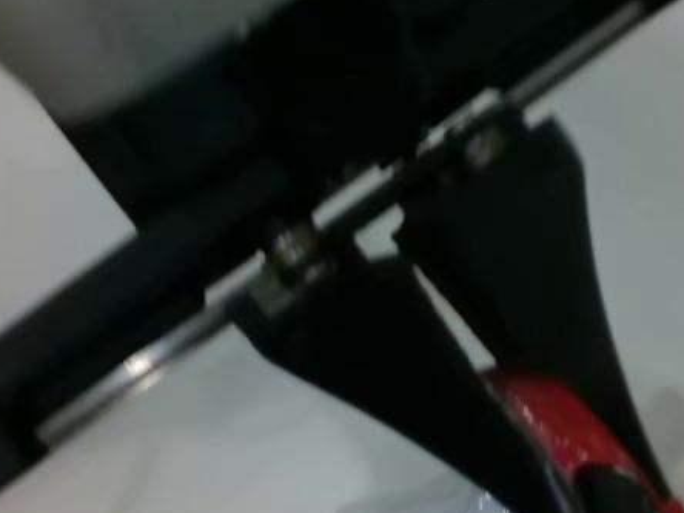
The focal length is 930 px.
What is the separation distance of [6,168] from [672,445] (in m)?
0.364

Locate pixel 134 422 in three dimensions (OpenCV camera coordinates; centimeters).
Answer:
(-8.3, 6.7, 38.0)

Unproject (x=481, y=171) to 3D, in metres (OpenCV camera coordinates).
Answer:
(0.020, -0.012, 0.136)

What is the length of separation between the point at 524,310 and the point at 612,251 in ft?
0.777

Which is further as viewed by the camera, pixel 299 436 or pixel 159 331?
pixel 299 436

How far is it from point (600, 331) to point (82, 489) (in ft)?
0.921

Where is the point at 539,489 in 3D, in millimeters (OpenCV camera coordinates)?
(29, 34, 136)

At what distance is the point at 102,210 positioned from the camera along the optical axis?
0.463 metres

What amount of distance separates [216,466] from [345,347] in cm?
23.5

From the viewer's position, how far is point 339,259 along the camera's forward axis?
136mm

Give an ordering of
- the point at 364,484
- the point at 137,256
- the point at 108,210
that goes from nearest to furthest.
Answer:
the point at 137,256
the point at 364,484
the point at 108,210

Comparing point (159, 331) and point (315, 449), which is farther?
point (315, 449)

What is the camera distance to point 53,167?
0.495 m

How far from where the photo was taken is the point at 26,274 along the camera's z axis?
451 millimetres

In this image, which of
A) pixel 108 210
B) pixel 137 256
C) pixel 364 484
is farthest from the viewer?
pixel 108 210

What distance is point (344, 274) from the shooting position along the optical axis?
0.445 feet

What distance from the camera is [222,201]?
0.438 ft

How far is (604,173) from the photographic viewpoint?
15.18 inches

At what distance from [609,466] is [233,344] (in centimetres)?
28.0

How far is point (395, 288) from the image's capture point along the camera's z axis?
135mm

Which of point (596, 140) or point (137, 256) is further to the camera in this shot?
point (596, 140)

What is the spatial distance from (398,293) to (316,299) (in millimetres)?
12

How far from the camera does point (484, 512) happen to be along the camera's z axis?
0.312 m
